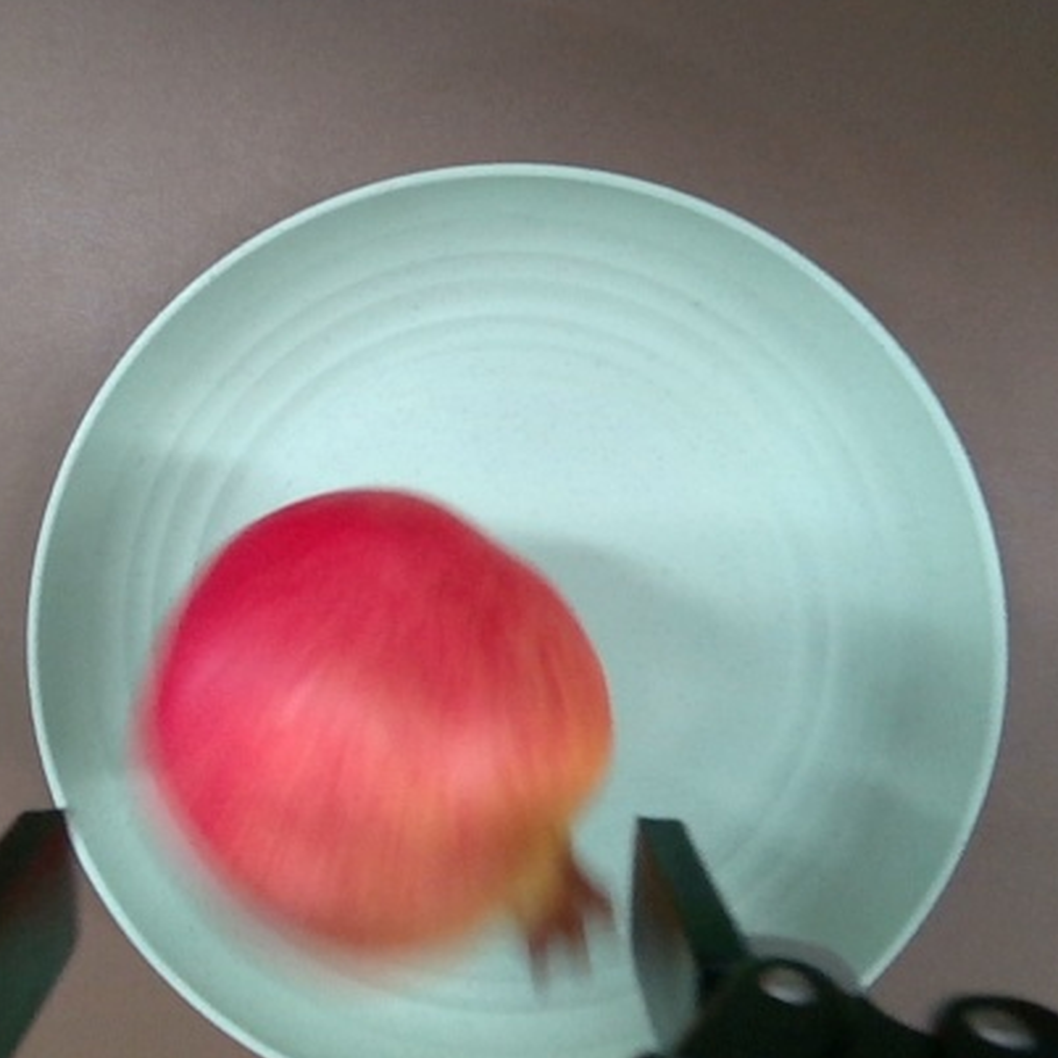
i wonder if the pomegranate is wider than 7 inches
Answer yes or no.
No.
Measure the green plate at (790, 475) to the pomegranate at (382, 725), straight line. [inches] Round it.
5
